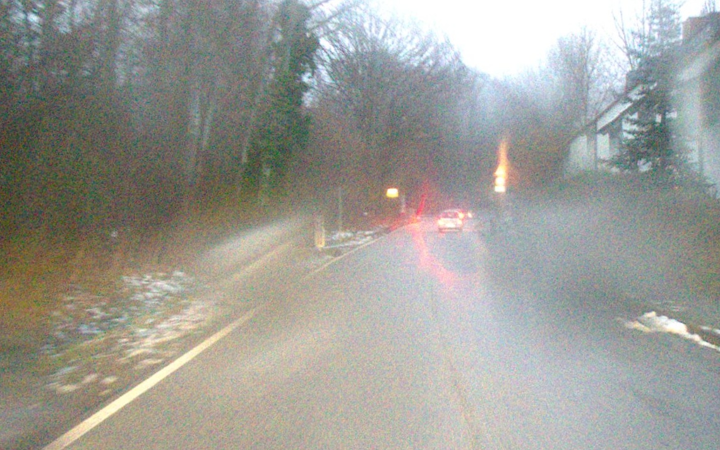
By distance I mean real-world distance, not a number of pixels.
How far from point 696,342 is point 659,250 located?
9786mm

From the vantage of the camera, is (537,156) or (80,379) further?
(537,156)

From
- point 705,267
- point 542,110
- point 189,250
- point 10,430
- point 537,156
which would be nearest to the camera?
point 10,430

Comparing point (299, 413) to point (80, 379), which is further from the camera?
point (80, 379)

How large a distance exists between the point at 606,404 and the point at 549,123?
5792 centimetres

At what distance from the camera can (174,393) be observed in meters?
8.60

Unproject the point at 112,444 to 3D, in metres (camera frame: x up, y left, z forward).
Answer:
(-1.38, 1.63, 6.76)

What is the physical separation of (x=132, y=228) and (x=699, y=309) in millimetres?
14917

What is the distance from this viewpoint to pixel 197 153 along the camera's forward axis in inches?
1134

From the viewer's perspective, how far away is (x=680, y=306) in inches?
589

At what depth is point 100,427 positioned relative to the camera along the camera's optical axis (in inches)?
286

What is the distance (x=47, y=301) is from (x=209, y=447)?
420 inches

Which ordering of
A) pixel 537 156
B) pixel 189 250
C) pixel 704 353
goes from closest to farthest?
pixel 704 353, pixel 189 250, pixel 537 156

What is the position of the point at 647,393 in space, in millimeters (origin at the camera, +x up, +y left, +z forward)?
(-1345, -2403, 8508)

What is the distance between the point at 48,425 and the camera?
762 centimetres

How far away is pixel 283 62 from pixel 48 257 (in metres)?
20.6

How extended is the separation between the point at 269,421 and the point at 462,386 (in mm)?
2303

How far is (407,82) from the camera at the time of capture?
38280 millimetres

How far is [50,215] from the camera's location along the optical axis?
19310mm

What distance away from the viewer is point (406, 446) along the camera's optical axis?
7062 millimetres

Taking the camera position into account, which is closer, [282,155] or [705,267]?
[705,267]

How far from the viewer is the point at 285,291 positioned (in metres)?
19.4

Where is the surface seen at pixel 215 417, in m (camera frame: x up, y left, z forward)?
(-1.35, 1.06, 7.55)
